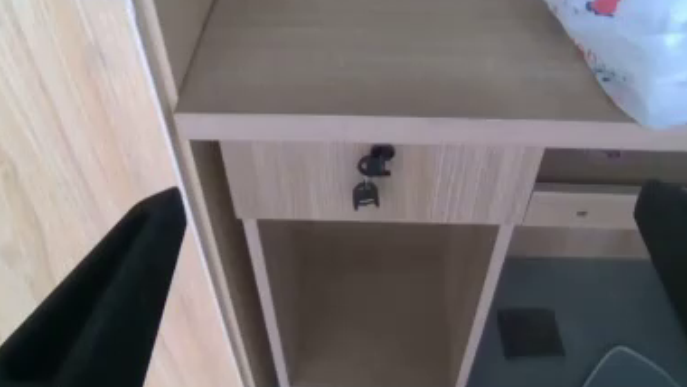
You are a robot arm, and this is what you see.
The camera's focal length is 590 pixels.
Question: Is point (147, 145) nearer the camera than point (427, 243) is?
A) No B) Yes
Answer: B) Yes

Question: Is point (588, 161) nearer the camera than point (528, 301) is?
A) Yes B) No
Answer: A) Yes

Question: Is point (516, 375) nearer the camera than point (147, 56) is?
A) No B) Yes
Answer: A) No

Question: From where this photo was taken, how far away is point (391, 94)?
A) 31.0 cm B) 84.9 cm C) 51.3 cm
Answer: C) 51.3 cm

